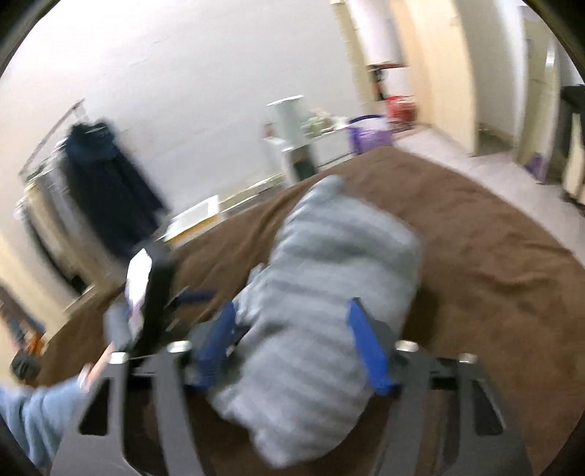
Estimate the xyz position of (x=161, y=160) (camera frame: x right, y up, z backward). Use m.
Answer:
(-0.754, 0.485, -1.088)

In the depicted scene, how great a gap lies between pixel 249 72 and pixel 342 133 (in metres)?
0.642

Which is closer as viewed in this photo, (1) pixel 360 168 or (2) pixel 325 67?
(1) pixel 360 168

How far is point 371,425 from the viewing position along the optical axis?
17.0 centimetres

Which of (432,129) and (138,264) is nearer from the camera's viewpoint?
(138,264)

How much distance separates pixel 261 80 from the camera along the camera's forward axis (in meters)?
1.037

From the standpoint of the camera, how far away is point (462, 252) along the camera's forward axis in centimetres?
27.5

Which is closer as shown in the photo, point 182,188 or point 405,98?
point 182,188

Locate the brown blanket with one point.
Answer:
[494, 256]

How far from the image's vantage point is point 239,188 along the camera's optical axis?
54.35 inches

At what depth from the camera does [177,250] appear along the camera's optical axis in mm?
516

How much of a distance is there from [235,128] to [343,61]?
862mm

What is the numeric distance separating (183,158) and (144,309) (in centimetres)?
122.7

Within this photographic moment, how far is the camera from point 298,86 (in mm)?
1129

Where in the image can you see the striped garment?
(329, 293)

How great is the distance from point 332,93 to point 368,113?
34.4cm

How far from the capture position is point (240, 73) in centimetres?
97.3

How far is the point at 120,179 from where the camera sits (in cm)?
88.0

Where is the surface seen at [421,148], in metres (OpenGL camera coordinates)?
(1.005, 0.740, -1.414)
